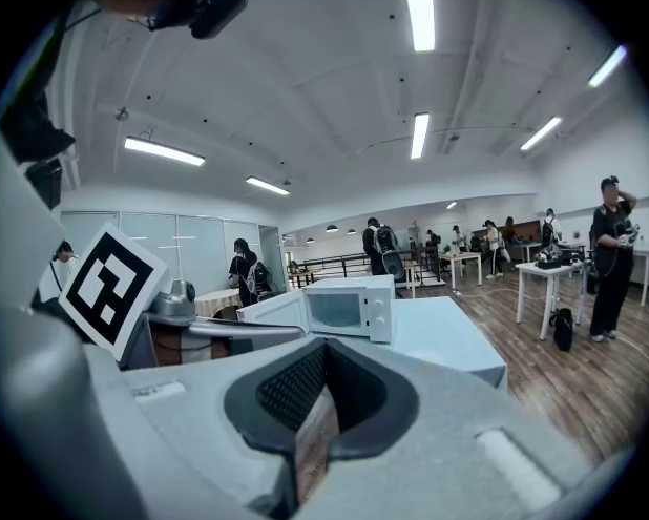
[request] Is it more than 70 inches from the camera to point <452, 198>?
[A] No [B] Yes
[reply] [B]
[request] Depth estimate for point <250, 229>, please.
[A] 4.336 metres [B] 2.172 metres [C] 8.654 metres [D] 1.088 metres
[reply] [A]
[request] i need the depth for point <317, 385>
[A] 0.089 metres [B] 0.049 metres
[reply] [A]
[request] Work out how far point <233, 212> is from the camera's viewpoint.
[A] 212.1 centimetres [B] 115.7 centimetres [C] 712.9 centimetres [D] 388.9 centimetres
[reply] [D]
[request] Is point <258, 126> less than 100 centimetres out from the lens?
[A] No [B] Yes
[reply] [A]
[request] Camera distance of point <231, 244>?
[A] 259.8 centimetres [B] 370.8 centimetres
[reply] [B]
